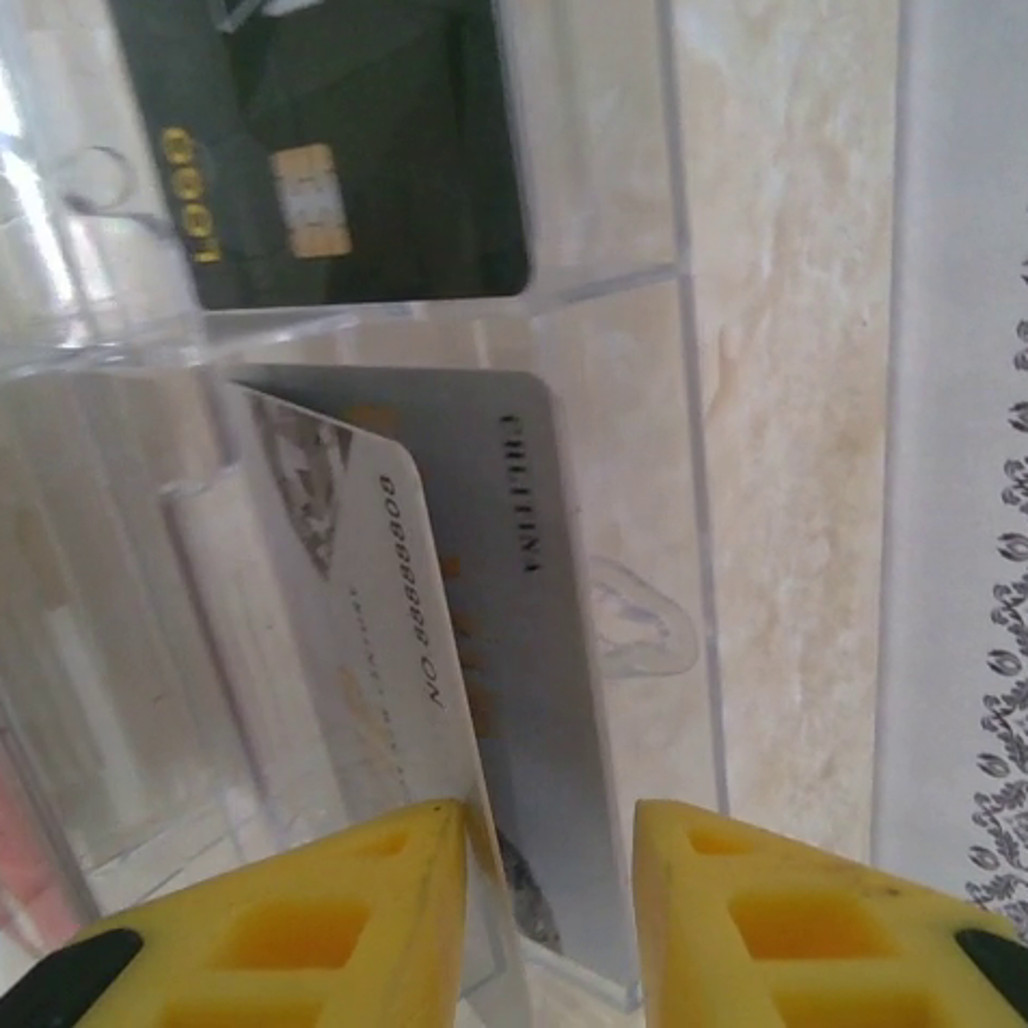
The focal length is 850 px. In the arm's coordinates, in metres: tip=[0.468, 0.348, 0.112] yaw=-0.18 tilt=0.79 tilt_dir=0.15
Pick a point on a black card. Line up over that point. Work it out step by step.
Black card: pixel (353, 143)
Going straight down, the gripper lands at: (411, 756)
Gap right in the image ≈ -0.012 m
Gap up in the image ≈ 0.072 m
Image right, in the arm's axes = (cos(yaw), sin(yaw)) = (cos(-0.18), sin(-0.18)) = (0.984, -0.179)
Image up, in the arm's axes = (-sin(yaw), cos(yaw)) = (0.179, 0.984)
Move = gap right × image right + gap up × image up = -0.012 × (0.984, -0.179) + 0.072 × (0.179, 0.984) = (0.001, 0.073) m
New position = tip + move = (0.468, 0.348) + (0.001, 0.073) = (0.469, 0.421) m
Distance to move = √(0.001² + 0.073²) = 0.073 m
Lined up before the move (within 0.02 m)? 0.073 ≥ 0.02, so no
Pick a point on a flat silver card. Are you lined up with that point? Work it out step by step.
Flat silver card: pixel (543, 640)
Going straight down, the gripper lands at: (411, 756)
Gap right in the image ≈ 0.004 m
Gap up in the image ≈ 0.020 m
Image right, in the arm's axes = (cos(yaw), sin(yaw)) = (cos(-0.18), sin(-0.18)) = (0.984, -0.179)
Image up, in the arm's axes = (-sin(yaw), cos(yaw)) = (0.179, 0.984)
Move = gap right × image right + gap up × image up = 0.004 × (0.984, -0.179) + 0.020 × (0.179, 0.984) = (0.008, 0.019) m
New position = tip + move = (0.468, 0.348) + (0.008, 0.019) = (0.476, 0.367) m
Distance to move = √(0.008² + 0.019²) = 0.021 m
Lined up (within 0.02 m)? 0.021 ≥ 0.02, so no
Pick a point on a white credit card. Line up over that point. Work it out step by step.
White credit card: pixel (363, 618)
Going straight down, the gripper lands at: (411, 756)
Gap right in the image ≈ -0.005 m
Gap up in the image ≈ 0.019 m
Image right, in the arm's axes = (cos(yaw), sin(yaw)) = (cos(-0.18), sin(-0.18)) = (0.984, -0.179)
Image up, in the arm's axes = (-sin(yaw), cos(yaw)) = (0.179, 0.984)
Move = gap right × image right + gap up × image up = -0.005 × (0.984, -0.179) + 0.019 × (0.179, 0.984) = (-0.002, 0.020) m
New position = tip + move = (0.468, 0.348) + (-0.002, 0.020) = (0.466, 0.368) m
Distance to move = √((-0.002)² + 0.020²) = 0.02010 m
Lined up before the move (within 0.02 m)? 0.02010 ≥ 0.02, so no
